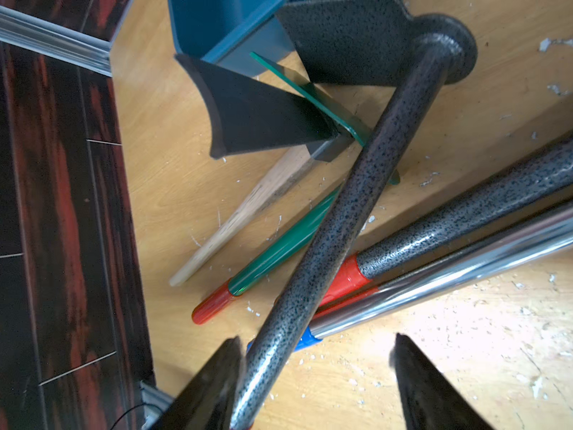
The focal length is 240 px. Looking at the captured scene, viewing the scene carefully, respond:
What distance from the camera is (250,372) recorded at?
0.434ft

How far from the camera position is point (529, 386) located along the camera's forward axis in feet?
0.44

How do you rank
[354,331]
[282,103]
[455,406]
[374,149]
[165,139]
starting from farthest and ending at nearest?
[165,139], [354,331], [282,103], [374,149], [455,406]

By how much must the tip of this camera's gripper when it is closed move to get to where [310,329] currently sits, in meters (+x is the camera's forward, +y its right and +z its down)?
(0.124, 0.012, 0.047)

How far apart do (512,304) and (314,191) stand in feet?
0.55

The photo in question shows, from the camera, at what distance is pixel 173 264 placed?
0.46 metres

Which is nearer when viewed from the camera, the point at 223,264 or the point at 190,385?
the point at 190,385

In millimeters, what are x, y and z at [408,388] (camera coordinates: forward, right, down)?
(80, 43, 56)

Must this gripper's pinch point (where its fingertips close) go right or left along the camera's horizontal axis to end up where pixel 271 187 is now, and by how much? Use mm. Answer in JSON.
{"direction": "left", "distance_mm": 24}

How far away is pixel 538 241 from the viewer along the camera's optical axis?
0.368 feet

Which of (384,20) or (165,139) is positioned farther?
(165,139)

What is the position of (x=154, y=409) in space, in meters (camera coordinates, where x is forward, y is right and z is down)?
(0.560, -0.284, 0.396)

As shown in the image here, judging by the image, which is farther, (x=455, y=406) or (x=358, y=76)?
(x=358, y=76)

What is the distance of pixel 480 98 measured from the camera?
141mm

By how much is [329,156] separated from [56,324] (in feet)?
2.13

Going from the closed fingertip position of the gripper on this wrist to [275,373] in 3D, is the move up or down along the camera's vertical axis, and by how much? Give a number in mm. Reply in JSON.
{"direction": "down", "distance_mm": 31}

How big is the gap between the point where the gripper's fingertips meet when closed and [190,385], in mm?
44

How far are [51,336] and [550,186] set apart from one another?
76.8 cm

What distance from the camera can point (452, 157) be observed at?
15.4 centimetres

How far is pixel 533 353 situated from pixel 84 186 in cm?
78.9

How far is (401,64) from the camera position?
140 mm

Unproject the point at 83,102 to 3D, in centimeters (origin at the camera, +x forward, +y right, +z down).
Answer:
(63.6, -48.7, -25.5)

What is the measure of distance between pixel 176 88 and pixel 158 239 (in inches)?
10.32

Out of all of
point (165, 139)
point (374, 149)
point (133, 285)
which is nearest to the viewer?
point (374, 149)

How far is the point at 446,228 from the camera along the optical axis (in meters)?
0.14

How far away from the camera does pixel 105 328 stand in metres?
0.59

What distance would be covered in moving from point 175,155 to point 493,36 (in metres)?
0.43
